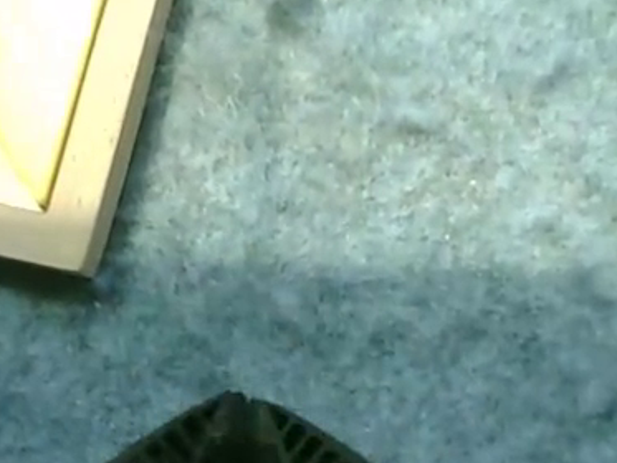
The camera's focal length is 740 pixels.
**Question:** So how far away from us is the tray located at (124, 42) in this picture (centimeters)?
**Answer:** The tray located at (124, 42) sits about 14.1 centimeters away.

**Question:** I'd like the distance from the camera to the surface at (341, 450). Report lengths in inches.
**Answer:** Roughly 4.3 inches.

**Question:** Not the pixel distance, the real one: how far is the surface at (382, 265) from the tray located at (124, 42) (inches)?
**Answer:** About 2.5 inches, straight-line.

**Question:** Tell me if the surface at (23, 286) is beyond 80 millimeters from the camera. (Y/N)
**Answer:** Y

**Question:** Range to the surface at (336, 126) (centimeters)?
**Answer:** 14.5 centimeters.

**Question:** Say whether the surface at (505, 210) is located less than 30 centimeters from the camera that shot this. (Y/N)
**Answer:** Y

